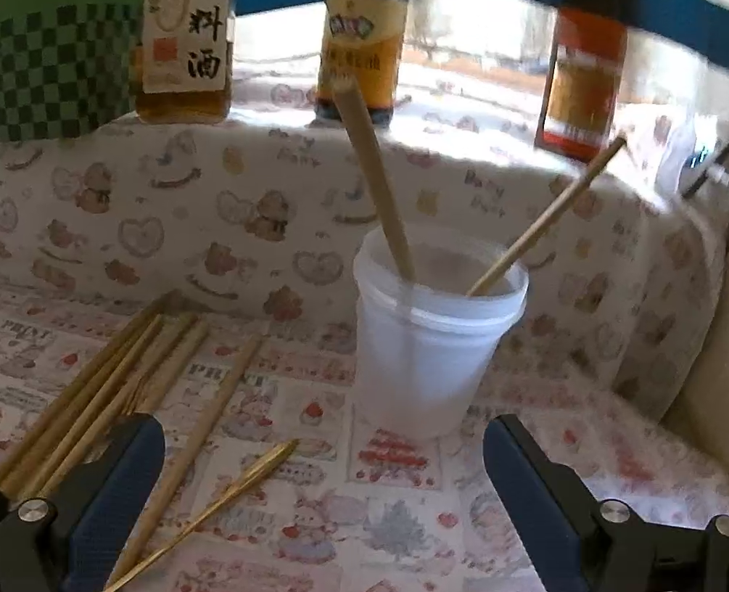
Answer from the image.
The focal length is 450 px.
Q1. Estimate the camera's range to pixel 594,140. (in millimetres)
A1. about 307 mm

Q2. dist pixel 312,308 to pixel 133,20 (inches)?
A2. about 10.7 in

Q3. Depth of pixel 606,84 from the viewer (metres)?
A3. about 0.283 m

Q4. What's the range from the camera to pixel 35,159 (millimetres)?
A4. about 255 mm

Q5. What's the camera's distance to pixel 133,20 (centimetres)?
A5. about 26.1 cm

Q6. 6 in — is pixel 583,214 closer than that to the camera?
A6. no

